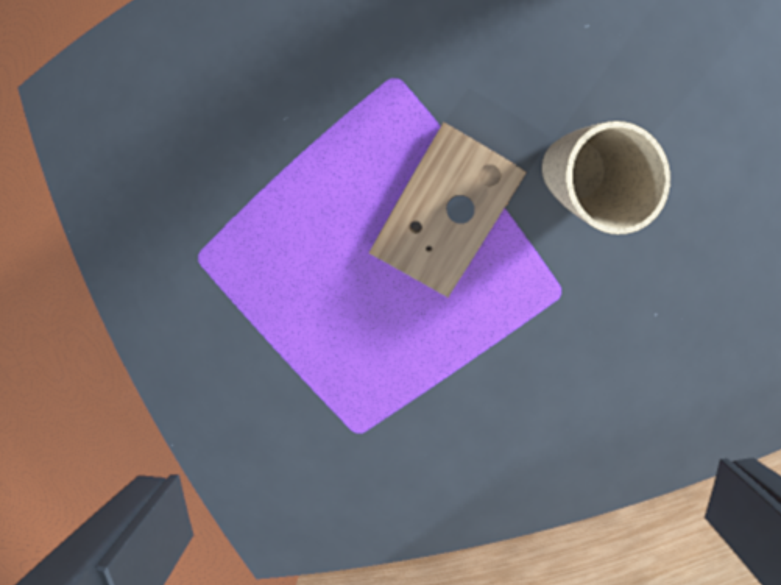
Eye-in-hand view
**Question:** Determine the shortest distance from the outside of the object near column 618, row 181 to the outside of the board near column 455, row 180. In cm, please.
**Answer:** 1.6 cm

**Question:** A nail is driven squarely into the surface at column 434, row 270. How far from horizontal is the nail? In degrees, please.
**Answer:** 90 degrees

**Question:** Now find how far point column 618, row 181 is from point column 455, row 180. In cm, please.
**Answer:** 13.8 cm

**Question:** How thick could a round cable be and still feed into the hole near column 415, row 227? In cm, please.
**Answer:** 1.1 cm

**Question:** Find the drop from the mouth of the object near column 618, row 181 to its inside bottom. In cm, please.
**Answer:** 11.2 cm

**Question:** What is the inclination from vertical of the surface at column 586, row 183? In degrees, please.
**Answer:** 89 degrees

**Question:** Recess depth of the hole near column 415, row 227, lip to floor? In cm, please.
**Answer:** 1.4 cm

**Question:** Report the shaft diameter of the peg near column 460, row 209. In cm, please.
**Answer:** 2.4 cm

